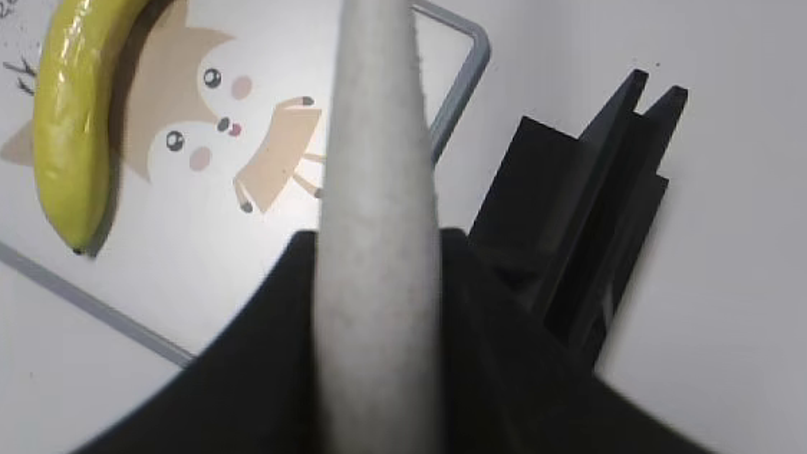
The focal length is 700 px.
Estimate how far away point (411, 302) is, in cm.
9.2
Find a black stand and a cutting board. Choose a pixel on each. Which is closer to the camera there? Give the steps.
Black stand: at (567, 211), depth ≈ 25.0 cm
Cutting board: at (230, 71), depth ≈ 37.7 cm
Compare the depths: 25.0 < 37.7
Closer: black stand
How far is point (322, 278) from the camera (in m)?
0.096
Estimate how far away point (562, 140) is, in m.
0.356
